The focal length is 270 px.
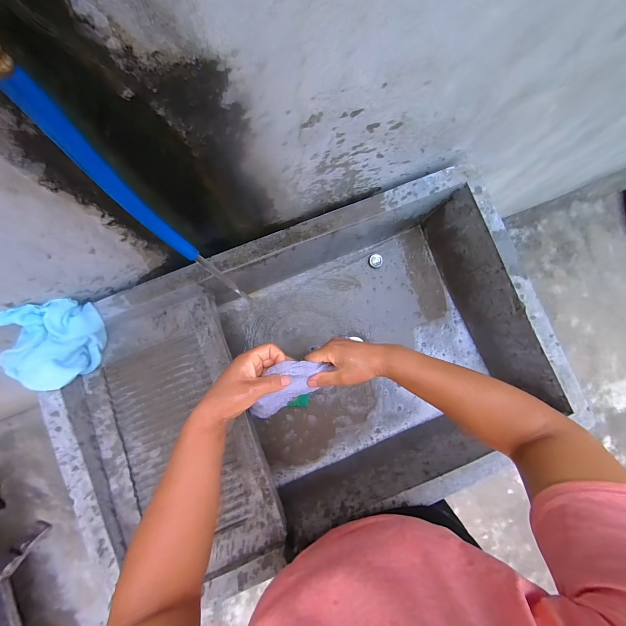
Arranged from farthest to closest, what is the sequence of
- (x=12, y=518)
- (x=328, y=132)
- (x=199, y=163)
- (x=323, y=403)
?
(x=12, y=518) > (x=323, y=403) > (x=328, y=132) > (x=199, y=163)

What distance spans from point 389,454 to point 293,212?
0.532 meters

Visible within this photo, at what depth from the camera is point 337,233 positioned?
0.525 meters

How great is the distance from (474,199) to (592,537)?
50.7 centimetres

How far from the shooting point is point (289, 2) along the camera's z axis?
0.611 feet

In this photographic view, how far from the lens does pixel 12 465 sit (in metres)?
1.288

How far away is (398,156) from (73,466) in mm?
741

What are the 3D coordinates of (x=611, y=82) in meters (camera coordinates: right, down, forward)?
(0.534, -0.412, 0.483)

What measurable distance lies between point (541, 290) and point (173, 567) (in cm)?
175.6

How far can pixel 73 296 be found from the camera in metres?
0.447

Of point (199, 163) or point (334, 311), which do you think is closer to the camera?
point (199, 163)

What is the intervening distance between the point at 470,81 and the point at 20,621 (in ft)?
7.283

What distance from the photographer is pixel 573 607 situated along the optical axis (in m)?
0.168

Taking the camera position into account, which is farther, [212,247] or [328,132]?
[212,247]

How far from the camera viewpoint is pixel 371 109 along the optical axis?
12.43 inches

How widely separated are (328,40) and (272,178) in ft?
0.534

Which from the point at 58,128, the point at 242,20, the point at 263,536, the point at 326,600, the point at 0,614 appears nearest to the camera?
the point at 58,128

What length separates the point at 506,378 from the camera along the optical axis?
61.7 cm

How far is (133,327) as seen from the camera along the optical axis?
1.717ft

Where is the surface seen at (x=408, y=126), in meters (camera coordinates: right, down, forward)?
(0.133, -0.260, 0.378)

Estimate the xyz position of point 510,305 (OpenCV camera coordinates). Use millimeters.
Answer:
(388, -14, 530)

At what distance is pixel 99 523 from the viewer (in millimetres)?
443
